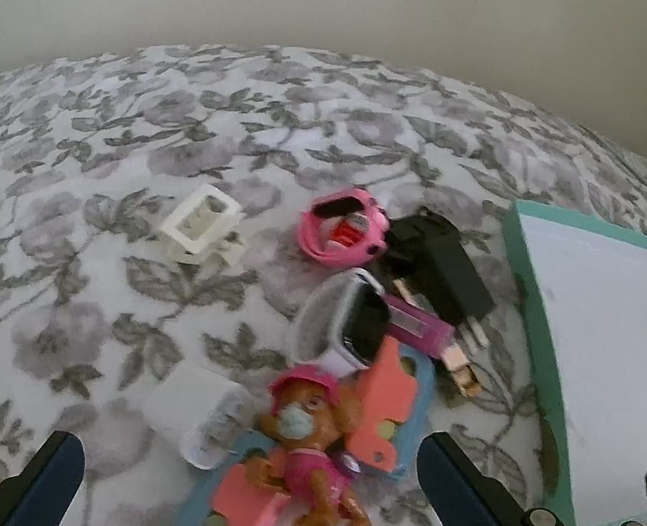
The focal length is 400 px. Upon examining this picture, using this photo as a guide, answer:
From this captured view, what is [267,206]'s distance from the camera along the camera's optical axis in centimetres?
29.2

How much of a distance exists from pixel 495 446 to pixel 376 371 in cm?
8.8

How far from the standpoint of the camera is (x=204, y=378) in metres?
0.172

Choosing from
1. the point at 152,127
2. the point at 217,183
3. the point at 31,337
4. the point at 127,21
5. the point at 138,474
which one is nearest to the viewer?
the point at 138,474

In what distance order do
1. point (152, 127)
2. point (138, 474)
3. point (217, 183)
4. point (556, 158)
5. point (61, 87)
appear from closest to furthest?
point (138, 474) → point (217, 183) → point (152, 127) → point (556, 158) → point (61, 87)

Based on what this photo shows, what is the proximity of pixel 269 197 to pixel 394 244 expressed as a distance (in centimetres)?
10.8

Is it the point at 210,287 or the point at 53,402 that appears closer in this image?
the point at 53,402

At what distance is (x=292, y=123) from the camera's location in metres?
0.368

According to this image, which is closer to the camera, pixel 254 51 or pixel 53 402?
pixel 53 402

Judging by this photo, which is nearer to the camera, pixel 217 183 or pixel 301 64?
pixel 217 183

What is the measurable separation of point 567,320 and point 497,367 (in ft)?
0.262

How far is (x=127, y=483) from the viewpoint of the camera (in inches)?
6.39

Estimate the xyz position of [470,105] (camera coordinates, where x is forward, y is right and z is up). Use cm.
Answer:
(43.2, 18.3, 19.3)

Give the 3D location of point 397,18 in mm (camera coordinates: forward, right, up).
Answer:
(474, 118, 342)

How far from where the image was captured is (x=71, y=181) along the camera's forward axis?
0.957 ft

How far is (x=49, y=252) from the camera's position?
0.827ft

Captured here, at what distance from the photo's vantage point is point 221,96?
40.0cm

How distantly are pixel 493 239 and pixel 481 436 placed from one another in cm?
15.6

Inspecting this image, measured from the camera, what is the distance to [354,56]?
0.487 m

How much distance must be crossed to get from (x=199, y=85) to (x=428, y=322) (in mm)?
376

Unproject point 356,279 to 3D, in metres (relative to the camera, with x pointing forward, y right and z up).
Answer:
(0.201, 0.017, -0.008)

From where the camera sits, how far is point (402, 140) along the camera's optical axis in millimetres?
359

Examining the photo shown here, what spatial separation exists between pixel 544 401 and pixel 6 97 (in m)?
0.767
